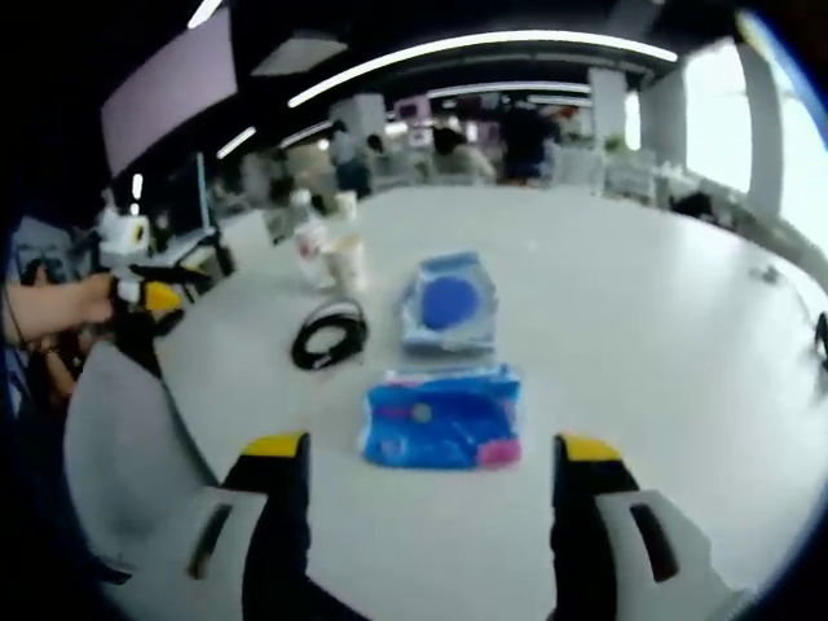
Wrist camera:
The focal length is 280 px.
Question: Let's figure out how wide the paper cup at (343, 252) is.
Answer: 5.9 cm

